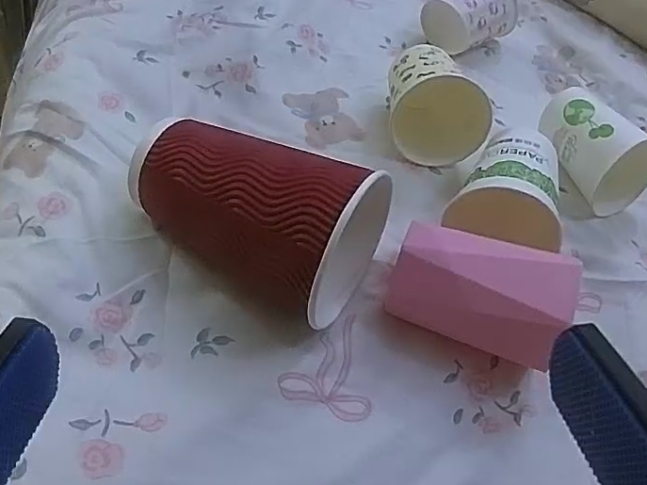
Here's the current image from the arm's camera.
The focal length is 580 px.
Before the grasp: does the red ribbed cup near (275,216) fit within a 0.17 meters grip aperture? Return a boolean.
True

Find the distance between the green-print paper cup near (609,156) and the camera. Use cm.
Approximately 35 centimeters.

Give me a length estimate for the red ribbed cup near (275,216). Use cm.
14 centimeters end to end.

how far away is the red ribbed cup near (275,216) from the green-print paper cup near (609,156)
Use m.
That's roughly 0.23 meters.

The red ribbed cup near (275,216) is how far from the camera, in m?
That's 0.27 meters.

